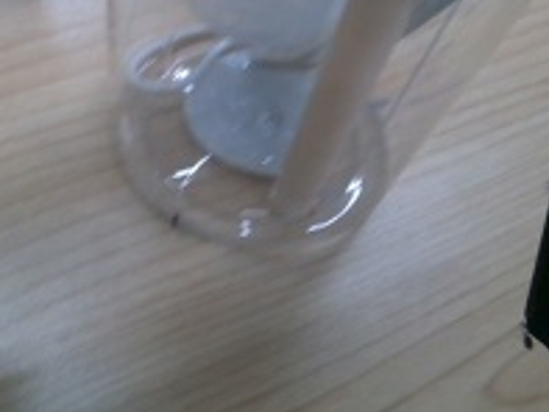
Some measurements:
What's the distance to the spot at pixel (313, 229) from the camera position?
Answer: 14.4 centimeters
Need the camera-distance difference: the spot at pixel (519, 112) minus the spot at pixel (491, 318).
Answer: 3.6 centimeters
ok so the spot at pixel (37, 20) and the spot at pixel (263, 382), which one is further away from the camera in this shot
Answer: the spot at pixel (37, 20)
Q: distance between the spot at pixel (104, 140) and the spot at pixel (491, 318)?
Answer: 9.8 centimeters
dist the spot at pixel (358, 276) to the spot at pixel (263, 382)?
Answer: 3.3 centimeters
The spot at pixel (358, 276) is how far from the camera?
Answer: 14.2 centimeters
